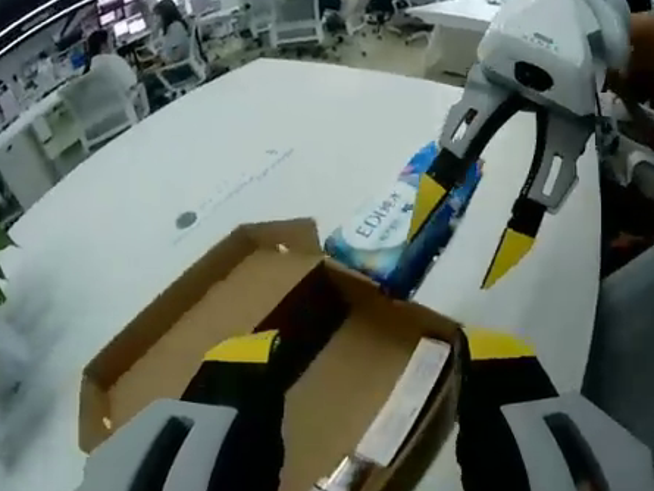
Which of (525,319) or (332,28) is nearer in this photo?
(525,319)

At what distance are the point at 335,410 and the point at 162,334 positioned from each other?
0.22m

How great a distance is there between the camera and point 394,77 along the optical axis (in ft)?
2.53

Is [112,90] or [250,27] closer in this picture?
[112,90]

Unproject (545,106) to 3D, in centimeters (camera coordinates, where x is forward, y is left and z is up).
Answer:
(14.4, -13.6, 8.3)

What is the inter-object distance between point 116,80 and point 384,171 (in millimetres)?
2104

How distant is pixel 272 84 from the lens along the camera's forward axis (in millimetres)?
833

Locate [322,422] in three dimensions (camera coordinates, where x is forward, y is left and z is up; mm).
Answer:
(272, 9, -176)

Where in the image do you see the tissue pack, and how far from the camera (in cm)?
[396,218], 34.0 cm

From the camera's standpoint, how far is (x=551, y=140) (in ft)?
0.48

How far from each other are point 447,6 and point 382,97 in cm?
198.7

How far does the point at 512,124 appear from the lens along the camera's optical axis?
56.0 cm

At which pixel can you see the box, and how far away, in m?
[194,335], 0.331 m

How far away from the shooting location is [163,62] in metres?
2.00

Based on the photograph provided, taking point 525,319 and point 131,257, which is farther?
point 131,257

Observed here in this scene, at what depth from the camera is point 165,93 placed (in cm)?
209.8

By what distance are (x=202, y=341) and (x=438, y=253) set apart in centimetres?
30.9

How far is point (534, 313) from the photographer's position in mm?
304

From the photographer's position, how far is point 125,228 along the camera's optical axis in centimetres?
49.3

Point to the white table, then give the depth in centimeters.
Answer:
[231,144], 62.4 centimeters
